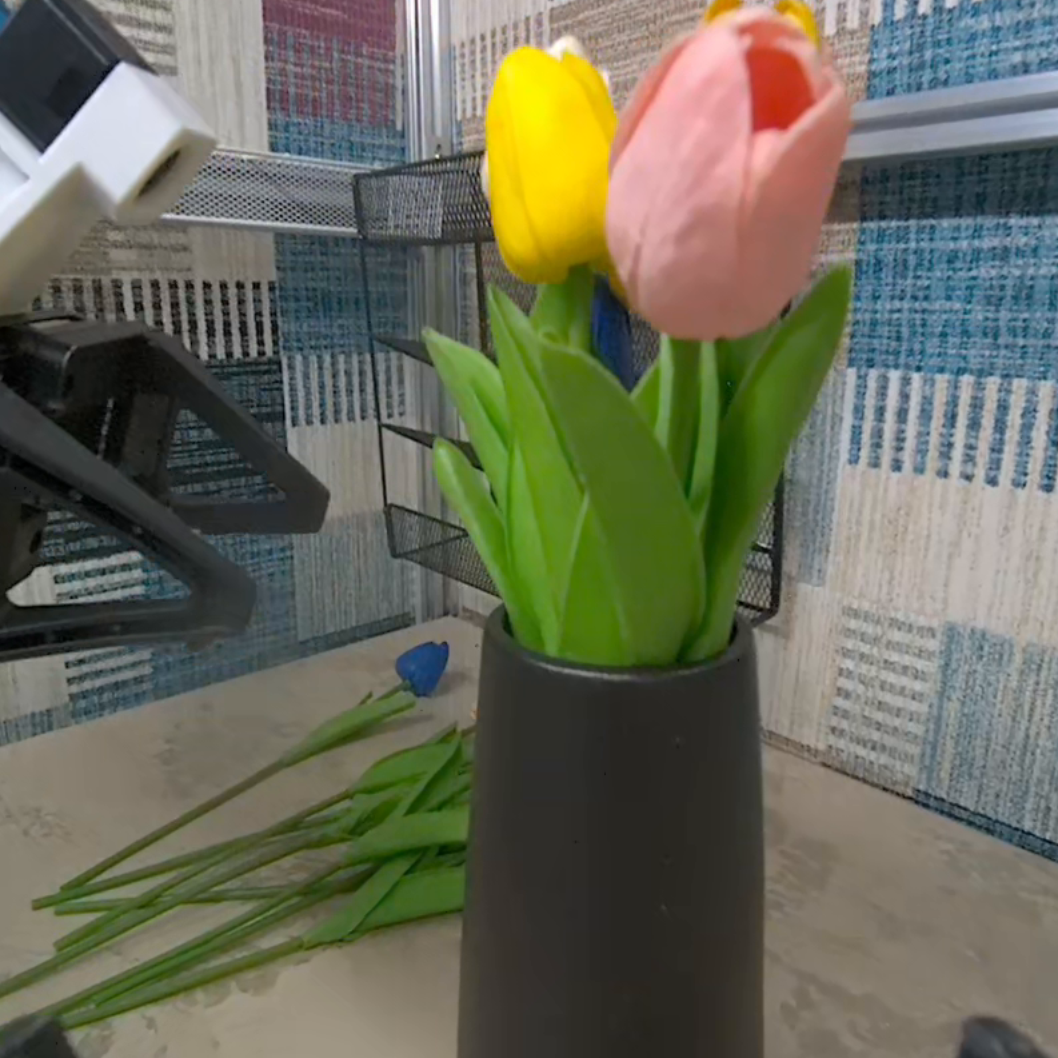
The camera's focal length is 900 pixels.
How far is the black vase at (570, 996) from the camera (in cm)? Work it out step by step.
Actual span ≈ 8.0 cm
Edge pixels: (461, 994), (762, 1000)
Span in pixels = √((762 - 461)² + (1000 - 994)²) = 301 px
Distance from the camera = focal length × actual span / span in pixels = 900 × 8.0 / 301 = 23.9 cm
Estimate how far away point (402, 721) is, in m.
0.68
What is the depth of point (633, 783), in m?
0.21
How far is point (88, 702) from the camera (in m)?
0.76
